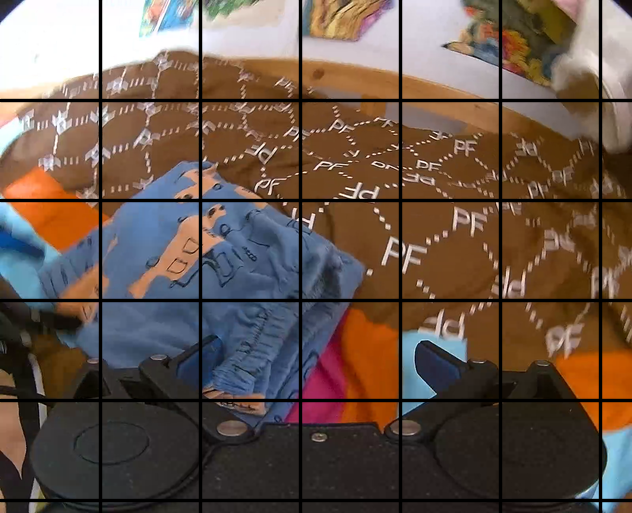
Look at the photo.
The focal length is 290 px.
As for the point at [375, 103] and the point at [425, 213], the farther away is the point at [375, 103].
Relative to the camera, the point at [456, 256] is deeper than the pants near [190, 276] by 5.9 cm.
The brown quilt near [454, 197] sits 26.0 cm from the camera.
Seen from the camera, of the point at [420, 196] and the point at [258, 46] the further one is the point at [258, 46].
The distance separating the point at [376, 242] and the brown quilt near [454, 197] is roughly 9.9 cm.
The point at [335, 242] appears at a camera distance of 23.8 cm.
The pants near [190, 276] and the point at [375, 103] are 45.1 cm apart.
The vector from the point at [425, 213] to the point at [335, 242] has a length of 8.7 cm.
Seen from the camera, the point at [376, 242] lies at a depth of 23.7 cm.
